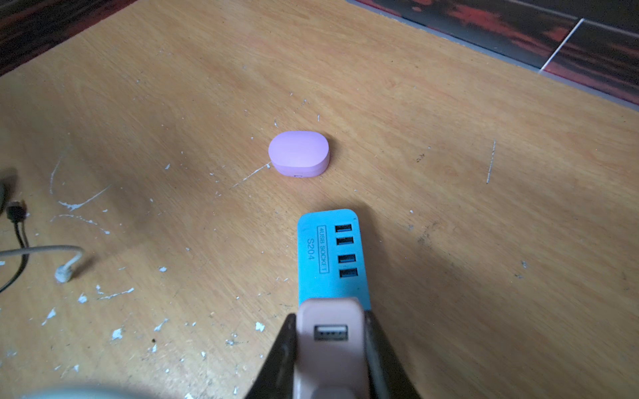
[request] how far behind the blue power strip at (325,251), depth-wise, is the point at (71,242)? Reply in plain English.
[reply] Relative to the camera, the point at (71,242) is deeper than the blue power strip at (325,251) by 5.5 centimetres.
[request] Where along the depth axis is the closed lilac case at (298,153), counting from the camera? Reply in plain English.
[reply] The photo places the closed lilac case at (298,153) at a depth of 21.6 centimetres.
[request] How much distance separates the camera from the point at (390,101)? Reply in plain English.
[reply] The scene depth at the point at (390,101) is 27.1 centimetres.
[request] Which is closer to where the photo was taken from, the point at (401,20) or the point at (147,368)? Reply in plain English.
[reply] When the point at (401,20) and the point at (147,368) are compared by distance to the camera, the closer is the point at (147,368).
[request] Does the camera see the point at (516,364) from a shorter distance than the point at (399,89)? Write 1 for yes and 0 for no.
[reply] 1
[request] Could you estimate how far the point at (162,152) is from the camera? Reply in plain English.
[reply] The distance from the camera to the point at (162,152) is 26.2 centimetres.
